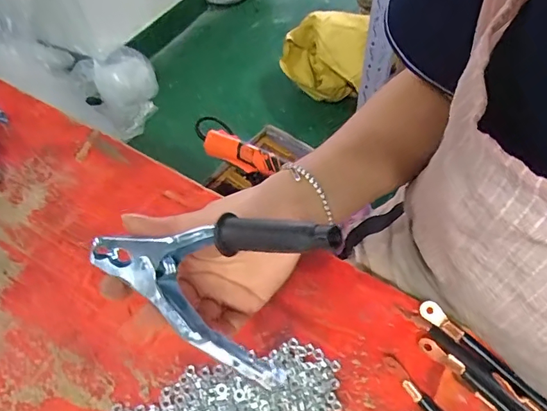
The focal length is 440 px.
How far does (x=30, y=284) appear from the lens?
1.333 feet

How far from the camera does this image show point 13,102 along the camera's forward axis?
1.851 ft

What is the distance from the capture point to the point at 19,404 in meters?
0.345

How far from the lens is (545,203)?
0.179 metres

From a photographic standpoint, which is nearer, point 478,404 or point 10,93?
point 478,404

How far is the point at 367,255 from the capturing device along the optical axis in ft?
1.630

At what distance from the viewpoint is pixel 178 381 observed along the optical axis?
346 mm

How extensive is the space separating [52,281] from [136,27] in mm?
1979

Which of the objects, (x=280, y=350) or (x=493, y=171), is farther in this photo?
(x=280, y=350)

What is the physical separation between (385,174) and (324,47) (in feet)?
4.290

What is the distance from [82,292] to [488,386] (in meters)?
0.343

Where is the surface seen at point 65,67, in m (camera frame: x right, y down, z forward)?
(-0.843, -0.556, 1.806)

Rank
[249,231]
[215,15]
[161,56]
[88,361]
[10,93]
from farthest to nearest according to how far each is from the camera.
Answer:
[215,15] → [161,56] → [10,93] → [88,361] → [249,231]

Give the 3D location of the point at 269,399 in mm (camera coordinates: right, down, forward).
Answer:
(-3, 145, 331)

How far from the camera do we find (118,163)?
1.584 feet

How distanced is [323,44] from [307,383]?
1406mm

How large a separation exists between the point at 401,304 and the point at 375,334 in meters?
0.036

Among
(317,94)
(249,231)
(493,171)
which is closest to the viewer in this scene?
(493,171)

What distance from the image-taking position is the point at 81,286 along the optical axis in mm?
403

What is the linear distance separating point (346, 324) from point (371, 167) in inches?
5.14

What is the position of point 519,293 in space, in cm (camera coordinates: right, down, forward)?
(12.2, 4.3, 22.0)

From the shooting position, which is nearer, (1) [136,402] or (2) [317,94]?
(1) [136,402]

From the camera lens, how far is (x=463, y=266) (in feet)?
0.808
